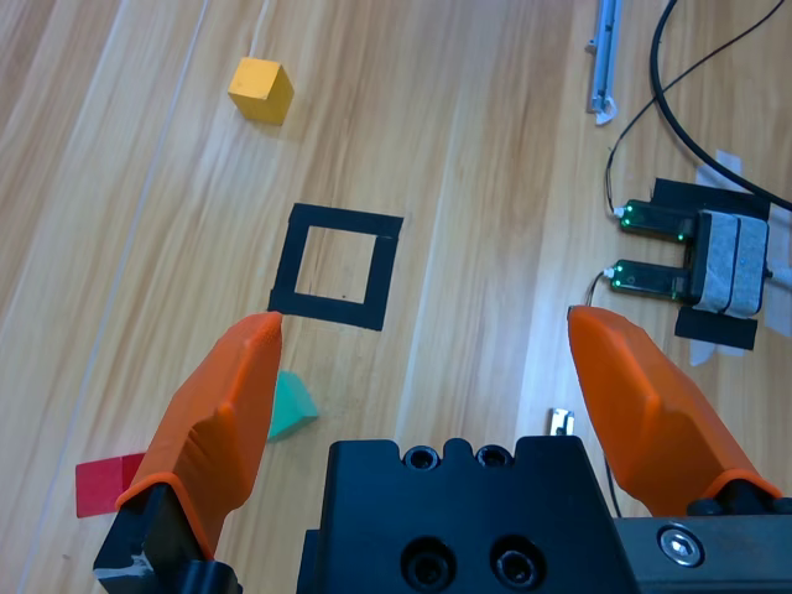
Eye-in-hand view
Do you know how wide the yellow cube is in centimeters?
Somewhere near 5.5 centimeters.

Wider than 6 centimeters? I mean the black tape square at (x=366, y=314).
yes

Next, the distance between the black tape square at (x=366, y=314) and the yellow cube at (x=262, y=92). Report lengths in centimeters.
Somewhere around 21.9 centimeters.

